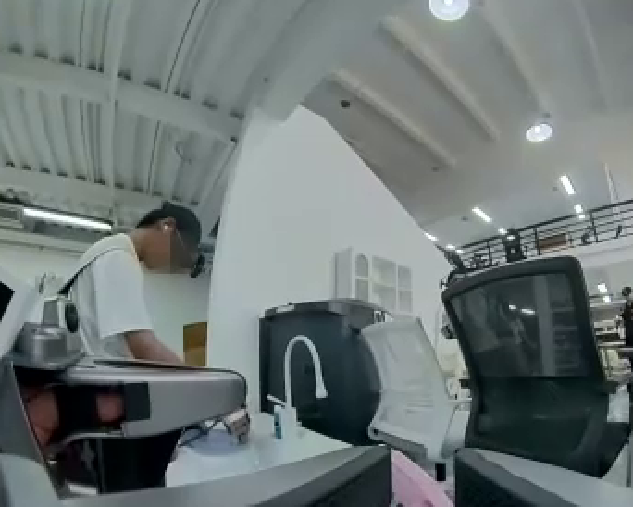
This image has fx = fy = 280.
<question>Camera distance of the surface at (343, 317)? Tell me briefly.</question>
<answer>4.4ft, roughly.</answer>
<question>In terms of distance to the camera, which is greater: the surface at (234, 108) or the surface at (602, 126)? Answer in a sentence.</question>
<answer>The farther one is the surface at (602, 126).</answer>
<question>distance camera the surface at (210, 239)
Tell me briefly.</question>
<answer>13.8ft.</answer>
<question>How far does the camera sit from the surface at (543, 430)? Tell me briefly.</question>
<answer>1.6ft or so.</answer>
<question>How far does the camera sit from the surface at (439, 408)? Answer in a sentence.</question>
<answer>I'd estimate 2.7ft.</answer>
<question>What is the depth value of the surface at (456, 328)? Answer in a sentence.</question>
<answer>I'd estimate 2.7ft.</answer>
